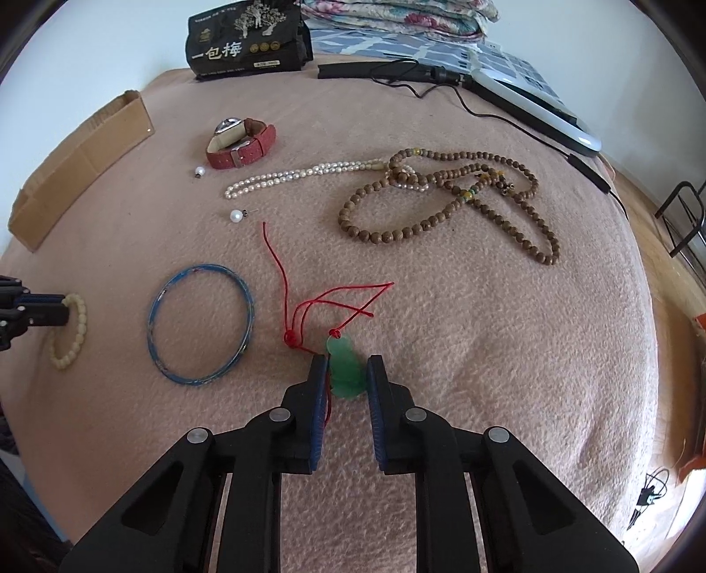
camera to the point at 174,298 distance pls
137 mm, roughly.

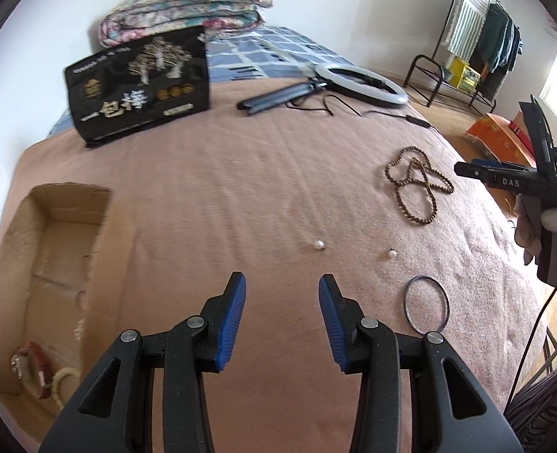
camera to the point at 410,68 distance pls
1290 mm, roughly.

